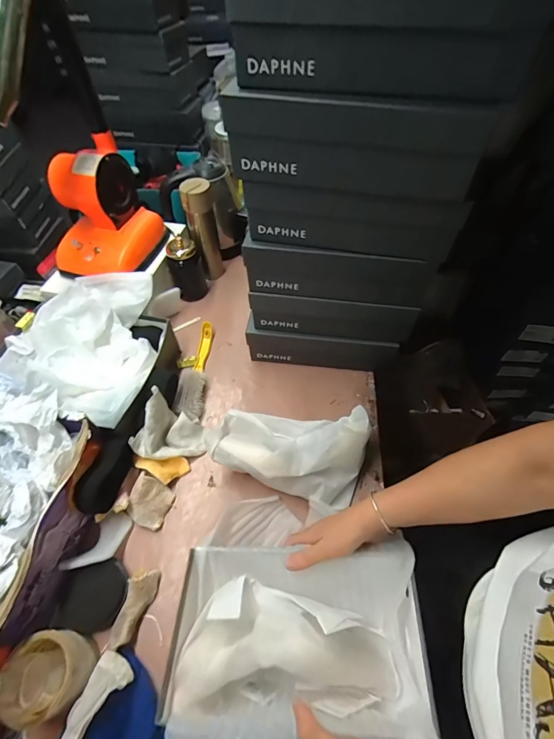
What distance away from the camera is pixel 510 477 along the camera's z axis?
363mm

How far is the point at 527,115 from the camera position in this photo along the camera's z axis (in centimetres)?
83.9

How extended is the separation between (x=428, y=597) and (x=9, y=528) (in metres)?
0.557

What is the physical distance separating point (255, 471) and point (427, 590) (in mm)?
291

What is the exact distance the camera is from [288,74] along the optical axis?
0.380 meters

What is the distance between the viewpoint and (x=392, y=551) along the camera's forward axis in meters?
0.467

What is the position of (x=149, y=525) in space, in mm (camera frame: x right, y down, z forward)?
(-206, 252, 583)

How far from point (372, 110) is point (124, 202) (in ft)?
1.838

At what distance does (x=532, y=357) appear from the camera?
2.945 feet

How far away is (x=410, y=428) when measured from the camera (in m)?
1.046

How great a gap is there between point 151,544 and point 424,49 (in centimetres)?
72.4

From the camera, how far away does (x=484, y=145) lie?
1.253 ft

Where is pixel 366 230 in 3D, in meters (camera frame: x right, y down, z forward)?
(0.125, -0.194, 0.503)

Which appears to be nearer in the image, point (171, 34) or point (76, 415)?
point (76, 415)

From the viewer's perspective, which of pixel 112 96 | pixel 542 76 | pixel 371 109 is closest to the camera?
pixel 371 109

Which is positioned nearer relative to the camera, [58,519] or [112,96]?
[58,519]

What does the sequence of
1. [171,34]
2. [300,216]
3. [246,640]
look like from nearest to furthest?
1. [246,640]
2. [300,216]
3. [171,34]

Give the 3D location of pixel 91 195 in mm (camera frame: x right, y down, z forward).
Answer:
(-351, -330, 685)

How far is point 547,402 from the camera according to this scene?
1.037 m

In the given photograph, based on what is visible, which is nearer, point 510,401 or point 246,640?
point 246,640

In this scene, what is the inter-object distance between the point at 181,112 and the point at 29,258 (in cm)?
61.9

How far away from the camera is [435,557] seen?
0.513 meters

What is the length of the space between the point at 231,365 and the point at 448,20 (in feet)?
1.988
